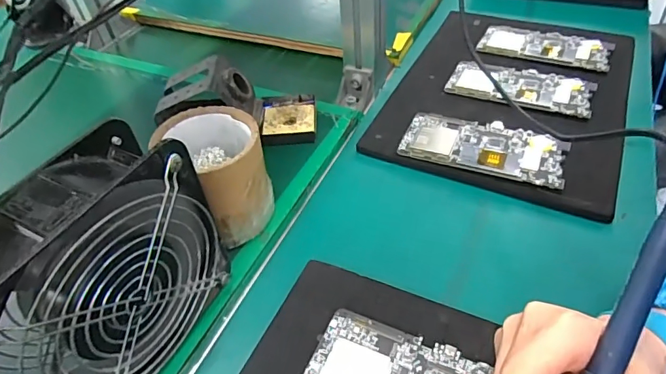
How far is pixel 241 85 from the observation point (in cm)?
46.5

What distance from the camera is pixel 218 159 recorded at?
0.365 m

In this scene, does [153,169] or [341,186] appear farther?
[341,186]

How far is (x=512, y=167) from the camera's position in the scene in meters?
0.421

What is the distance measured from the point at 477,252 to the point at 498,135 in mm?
130

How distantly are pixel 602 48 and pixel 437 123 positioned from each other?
9.96 inches

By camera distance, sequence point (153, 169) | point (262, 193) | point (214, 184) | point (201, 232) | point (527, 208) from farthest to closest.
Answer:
point (527, 208)
point (262, 193)
point (214, 184)
point (201, 232)
point (153, 169)

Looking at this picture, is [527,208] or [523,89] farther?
[523,89]

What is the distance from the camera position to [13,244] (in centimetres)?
21.1

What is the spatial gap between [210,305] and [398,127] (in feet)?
0.880

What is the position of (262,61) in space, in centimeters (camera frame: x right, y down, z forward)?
(-10.4, -18.5, 66.4)

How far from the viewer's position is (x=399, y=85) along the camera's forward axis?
54.4 centimetres

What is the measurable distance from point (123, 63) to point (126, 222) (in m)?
0.451

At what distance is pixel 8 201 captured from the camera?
8.91 inches

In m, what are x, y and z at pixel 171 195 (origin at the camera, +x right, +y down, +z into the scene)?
(-0.095, 0.005, 0.264)

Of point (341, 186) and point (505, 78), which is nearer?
point (341, 186)

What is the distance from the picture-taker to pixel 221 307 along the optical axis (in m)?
0.348

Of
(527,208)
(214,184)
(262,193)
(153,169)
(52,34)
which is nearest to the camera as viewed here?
(153,169)

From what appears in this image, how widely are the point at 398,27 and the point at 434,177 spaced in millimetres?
285

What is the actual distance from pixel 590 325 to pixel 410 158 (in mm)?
249

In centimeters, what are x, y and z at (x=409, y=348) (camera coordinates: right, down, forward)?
(5.3, 11.2, 31.4)

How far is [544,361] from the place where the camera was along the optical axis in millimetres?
217

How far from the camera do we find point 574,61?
538mm
